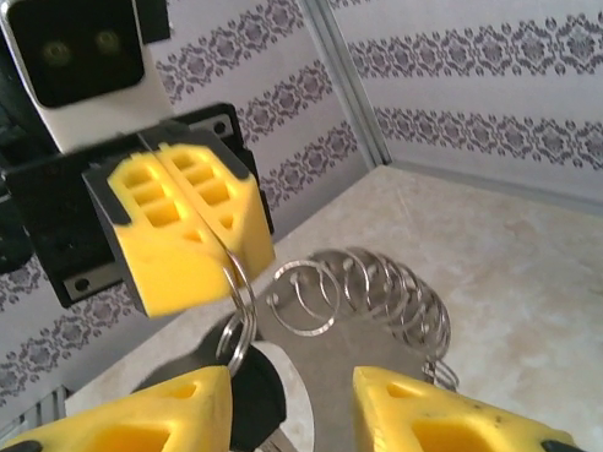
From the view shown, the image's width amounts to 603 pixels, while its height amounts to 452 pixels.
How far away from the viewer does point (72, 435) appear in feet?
0.217

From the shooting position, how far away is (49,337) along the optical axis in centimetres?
78.6

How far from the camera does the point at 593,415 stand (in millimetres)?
420

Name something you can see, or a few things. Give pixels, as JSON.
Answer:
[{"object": "keyring", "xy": [369, 288]}]

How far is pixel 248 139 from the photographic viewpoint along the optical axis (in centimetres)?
87.0

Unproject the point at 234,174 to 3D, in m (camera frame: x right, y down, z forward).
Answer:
(-0.023, -0.018, 0.167)

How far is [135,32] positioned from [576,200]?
0.644m

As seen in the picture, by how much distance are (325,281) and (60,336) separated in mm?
775

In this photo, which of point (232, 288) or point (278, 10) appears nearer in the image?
point (232, 288)

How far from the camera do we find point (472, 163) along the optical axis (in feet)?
2.629

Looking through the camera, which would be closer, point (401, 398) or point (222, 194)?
point (401, 398)

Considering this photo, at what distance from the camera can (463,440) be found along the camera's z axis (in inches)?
2.90

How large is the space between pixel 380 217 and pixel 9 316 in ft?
2.023

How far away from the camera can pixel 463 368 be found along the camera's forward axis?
0.513 meters

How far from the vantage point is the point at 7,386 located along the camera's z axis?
0.773m

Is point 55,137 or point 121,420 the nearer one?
point 121,420

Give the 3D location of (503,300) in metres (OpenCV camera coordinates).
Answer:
(0.232, 0.086, 0.561)
